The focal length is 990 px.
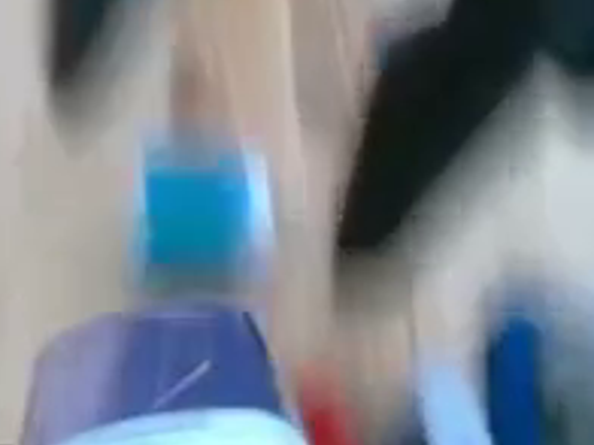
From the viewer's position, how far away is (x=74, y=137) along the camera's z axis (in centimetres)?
29.7

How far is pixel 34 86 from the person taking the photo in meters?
0.304

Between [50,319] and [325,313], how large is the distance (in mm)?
81

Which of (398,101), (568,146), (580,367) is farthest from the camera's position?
(568,146)

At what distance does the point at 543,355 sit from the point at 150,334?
204 mm

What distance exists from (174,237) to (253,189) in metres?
0.026

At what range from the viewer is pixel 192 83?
1.082 feet

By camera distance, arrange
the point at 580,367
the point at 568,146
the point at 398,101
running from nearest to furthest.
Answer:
the point at 398,101 < the point at 580,367 < the point at 568,146

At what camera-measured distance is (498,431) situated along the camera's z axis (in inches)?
11.12

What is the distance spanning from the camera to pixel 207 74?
335 millimetres

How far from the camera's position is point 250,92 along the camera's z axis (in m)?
0.336

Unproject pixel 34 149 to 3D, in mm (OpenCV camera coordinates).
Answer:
(-78, -22, 289)

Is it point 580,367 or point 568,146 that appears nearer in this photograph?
point 580,367

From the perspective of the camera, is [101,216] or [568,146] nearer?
[101,216]

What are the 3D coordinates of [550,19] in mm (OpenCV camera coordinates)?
(37, -30, 167)

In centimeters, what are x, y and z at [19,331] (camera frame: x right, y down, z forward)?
(-7.3, 2.8, 25.1)

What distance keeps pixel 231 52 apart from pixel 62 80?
21.9cm

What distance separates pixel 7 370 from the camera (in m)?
0.243

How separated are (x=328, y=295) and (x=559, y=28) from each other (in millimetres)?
143

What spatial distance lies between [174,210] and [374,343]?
0.074 metres

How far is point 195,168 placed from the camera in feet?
0.879

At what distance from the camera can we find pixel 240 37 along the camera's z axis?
35.1 cm
